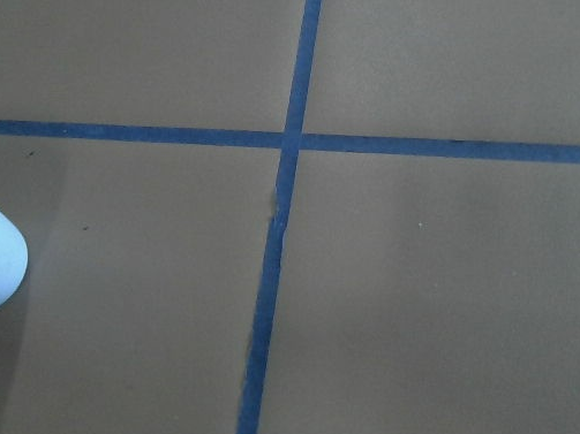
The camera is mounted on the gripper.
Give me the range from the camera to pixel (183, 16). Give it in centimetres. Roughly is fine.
About 33 centimetres.
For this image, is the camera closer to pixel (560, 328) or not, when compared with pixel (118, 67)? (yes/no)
yes
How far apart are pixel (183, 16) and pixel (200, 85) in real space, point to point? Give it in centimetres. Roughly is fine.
Just about 5 centimetres.
